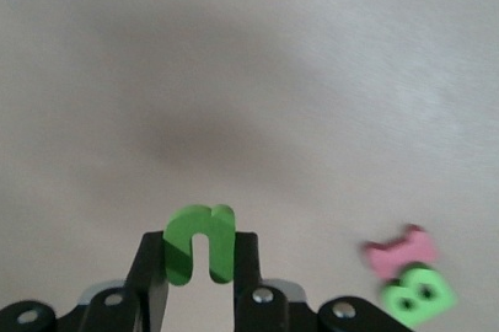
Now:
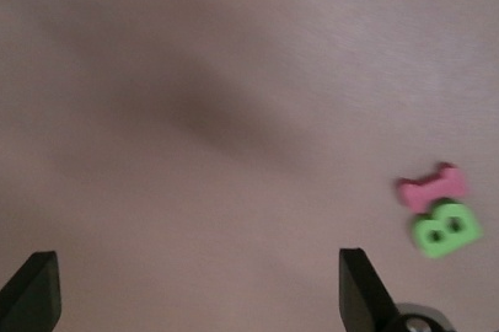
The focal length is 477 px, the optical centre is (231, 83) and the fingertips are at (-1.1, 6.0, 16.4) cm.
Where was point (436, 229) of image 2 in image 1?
[406, 296]
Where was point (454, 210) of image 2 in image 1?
[425, 276]
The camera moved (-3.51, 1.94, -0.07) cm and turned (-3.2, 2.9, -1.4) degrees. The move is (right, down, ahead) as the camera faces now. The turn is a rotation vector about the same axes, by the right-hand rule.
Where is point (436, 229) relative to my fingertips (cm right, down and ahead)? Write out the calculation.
In image 1: (406, 296)
Lens distortion: small
Without the rotation = (406, 296) rotated by (3.2, -2.9, 1.4) degrees = (371, 265)
Parallax in x = 371 - 436 = -65 px
Pixels from centre = 371 - 231 = 140 px
Depth = (focal length · move right - pixels from centre · move ahead) / parallax = (477 · (-3.51) - 140 · (-0.07)) / (-65) = (-1674.27 - (-9.8)) / (-65) = -1664.47 / (-65) = 25.6 cm
Right of the camera ≈ 11.1 cm
Down from the camera ≈ 7.9 cm
Offset = (right, down, depth) - fingertips = (11.1, 7.9, 25.6) - (-1.1, 6.0, 16.4) = (12.2, 1.9, 9.2) cm
Between the fingers? no
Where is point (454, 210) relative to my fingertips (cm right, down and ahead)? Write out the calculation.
In image 1: (425, 276)
Lens distortion: small
Without the rotation = (425, 276) rotated by (3.2, -2.9, 1.4) degrees = (390, 247)
Parallax in x = 390 - 454 = -64 px
Pixels from centre = 390 - 231 = 159 px
Depth = (focal length · move right - pixels from centre · move ahead) / parallax = (477 · (-3.51) - 159 · (-0.07)) / (-64) = (-1674.27 - (-11.13)) / (-64) = -1663.14 / (-64) = 26.0 cm
Right of the camera = (x - centre x) · depth / focal length = (454 - 231) · 26.0 / 477 = 12.2 cm
Down from the camera = (y - centre y) · depth / focal length = (210 - 83) · 26.0 / 477 = 6.9 cm
Offset = (right, down, depth) - fingertips = (12.2, 6.9, 26.0) - (-1.1, 6.0, 16.4) = (13.3, 0.9, 9.6) cm
Between the fingers? no
